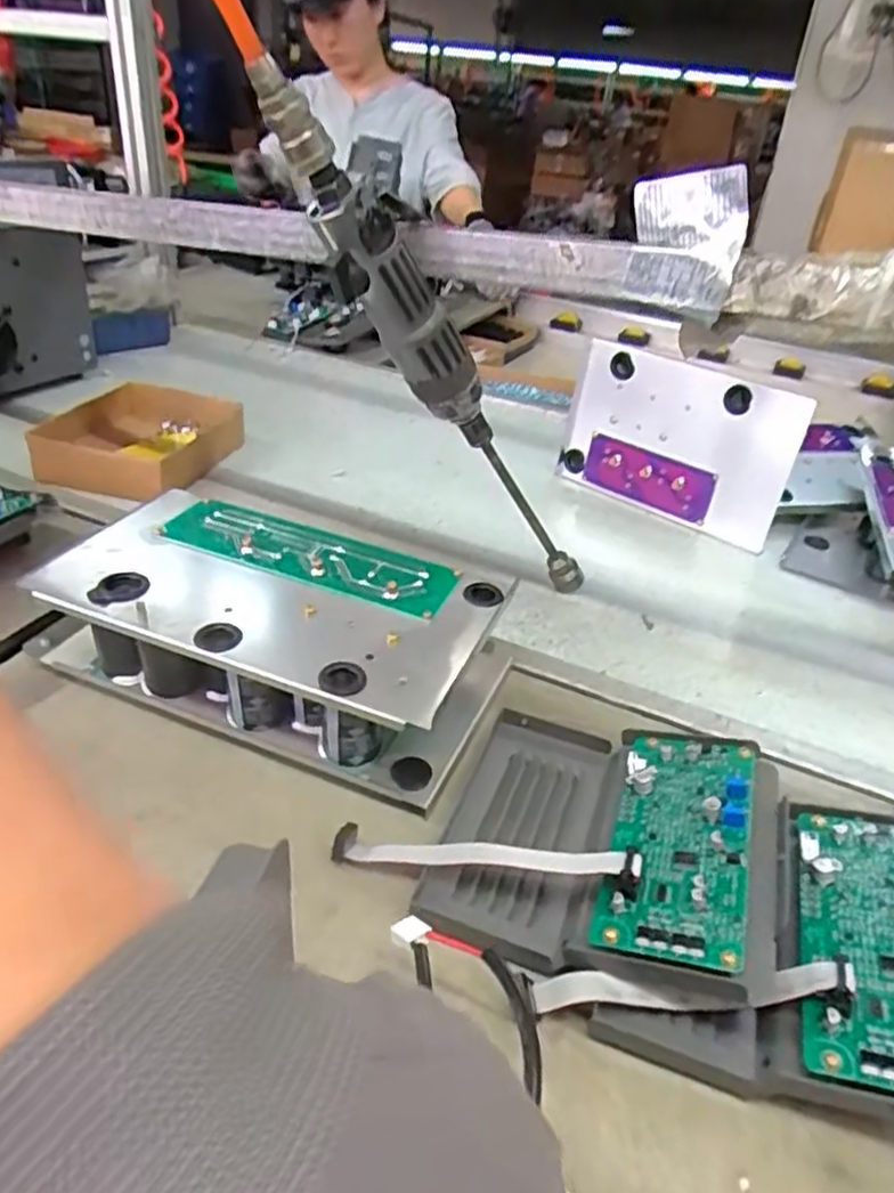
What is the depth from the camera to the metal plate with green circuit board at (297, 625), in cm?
49.0
